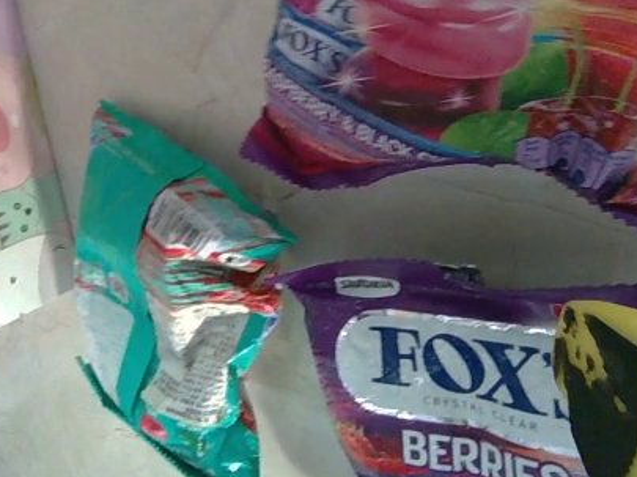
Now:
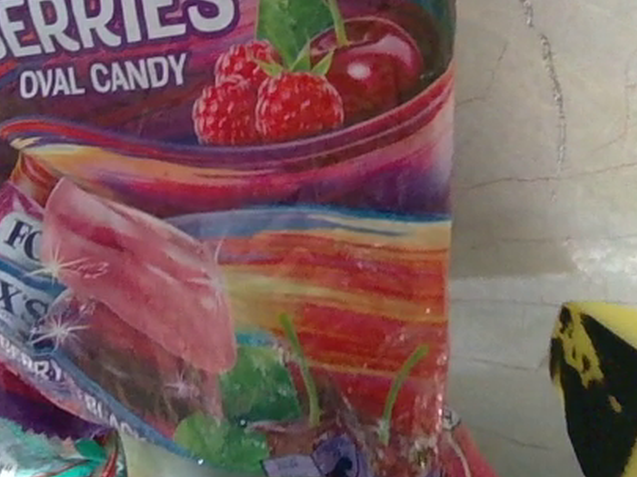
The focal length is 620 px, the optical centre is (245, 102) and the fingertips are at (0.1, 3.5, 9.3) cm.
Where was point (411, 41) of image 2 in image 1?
out of view
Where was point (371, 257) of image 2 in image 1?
out of view
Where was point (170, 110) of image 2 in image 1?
out of view
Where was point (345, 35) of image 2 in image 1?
out of view
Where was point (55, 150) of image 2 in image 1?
out of view
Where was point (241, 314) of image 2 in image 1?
[541, 21]
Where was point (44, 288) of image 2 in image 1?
[349, 45]
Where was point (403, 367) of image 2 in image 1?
out of view
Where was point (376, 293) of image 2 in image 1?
[635, 10]
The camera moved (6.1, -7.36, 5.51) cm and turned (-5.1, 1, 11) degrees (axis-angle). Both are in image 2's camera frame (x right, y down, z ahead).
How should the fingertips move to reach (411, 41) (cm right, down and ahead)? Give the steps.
Same point in image 1: out of view, so can't triangulate
Depth ≈ 7.8 cm
Right of the camera = (x - centre x) · depth / focal length = (411 - 245) · 7.8 / 620 = 2.1 cm
Down from the camera = (y - centre y) · depth / focal length = (41 - 102) · 7.8 / 620 = -0.8 cm
Offset = (right, down, depth) - fingertips = (2.1, -0.8, 7.8) - (0.1, 3.5, 9.3) = (2.0, -4.3, -1.5) cm
Would closing now pinch that exact spot? no
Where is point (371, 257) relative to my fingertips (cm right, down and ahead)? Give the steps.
Same point in image 1: out of view, so can't triangulate
Depth ≈ 8.2 cm
Right of the camera = (x - centre x) · depth / focal length = (371 - 245) · 8.2 / 620 = 1.7 cm
Down from the camera = (y - centre y) · depth / focal length = (257 - 102) · 8.2 / 620 = 2.0 cm
Offset = (right, down, depth) - fingertips = (1.7, 2.0, 8.2) - (0.1, 3.5, 9.3) = (1.6, -1.5, -1.1) cm
Would closing now pinch that exact spot? maybe
